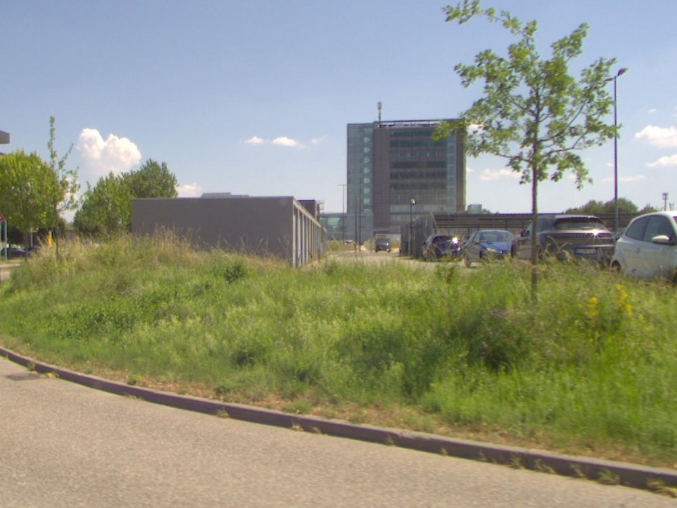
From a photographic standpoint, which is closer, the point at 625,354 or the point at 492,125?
the point at 625,354

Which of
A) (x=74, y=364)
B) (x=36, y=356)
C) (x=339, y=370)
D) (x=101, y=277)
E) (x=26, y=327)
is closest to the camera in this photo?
(x=339, y=370)

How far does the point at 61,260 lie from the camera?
56.0 feet

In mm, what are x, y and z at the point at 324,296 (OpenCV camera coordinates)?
(-247, 623, 10232)

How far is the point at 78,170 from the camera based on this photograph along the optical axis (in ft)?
58.3

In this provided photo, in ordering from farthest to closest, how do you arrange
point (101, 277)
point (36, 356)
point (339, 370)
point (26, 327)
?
point (101, 277) → point (26, 327) → point (36, 356) → point (339, 370)

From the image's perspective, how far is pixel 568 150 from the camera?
807 centimetres

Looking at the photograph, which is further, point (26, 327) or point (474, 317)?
point (26, 327)

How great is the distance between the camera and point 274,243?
21782 mm

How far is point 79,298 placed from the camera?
1277 cm

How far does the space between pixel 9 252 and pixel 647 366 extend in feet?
232

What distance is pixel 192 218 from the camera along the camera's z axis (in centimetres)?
2179

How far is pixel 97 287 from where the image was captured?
13251mm

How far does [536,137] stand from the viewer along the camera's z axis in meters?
8.08

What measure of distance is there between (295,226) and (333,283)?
43.0 feet

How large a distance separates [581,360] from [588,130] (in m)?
2.32

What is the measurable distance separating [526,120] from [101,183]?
60.3m

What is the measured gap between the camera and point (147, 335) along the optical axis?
9645 mm

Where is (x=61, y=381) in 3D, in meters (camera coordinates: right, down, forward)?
(-3.70, 1.65, 8.40)

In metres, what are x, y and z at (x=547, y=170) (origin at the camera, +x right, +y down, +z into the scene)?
(2.36, -0.92, 8.19)

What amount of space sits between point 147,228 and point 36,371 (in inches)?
515

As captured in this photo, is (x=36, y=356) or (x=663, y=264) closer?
(x=36, y=356)

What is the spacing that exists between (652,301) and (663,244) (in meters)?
2.44
